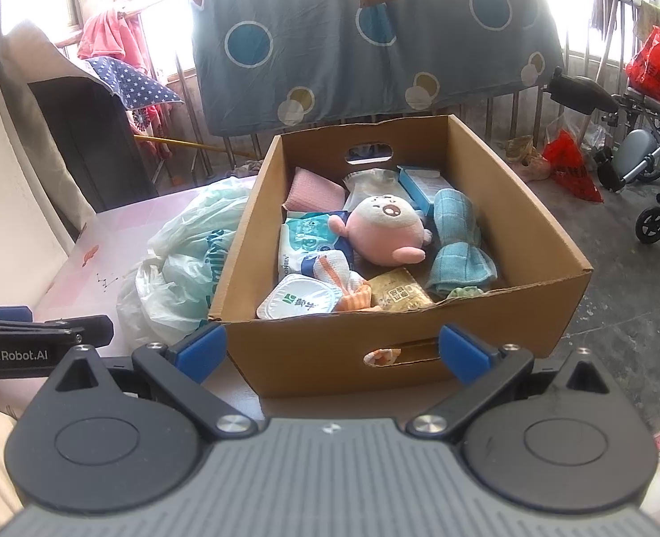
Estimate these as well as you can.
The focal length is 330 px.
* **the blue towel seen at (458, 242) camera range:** 366 mm
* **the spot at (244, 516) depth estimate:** 36 mm
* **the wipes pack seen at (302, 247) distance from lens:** 392 mm
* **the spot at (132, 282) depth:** 333 mm
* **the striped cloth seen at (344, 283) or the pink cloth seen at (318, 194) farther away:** the pink cloth
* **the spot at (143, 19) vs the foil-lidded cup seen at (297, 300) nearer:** the foil-lidded cup seen at (297, 300)
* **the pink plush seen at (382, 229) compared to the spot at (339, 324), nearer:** the spot at (339, 324)
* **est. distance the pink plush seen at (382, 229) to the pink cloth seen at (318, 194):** 164 mm
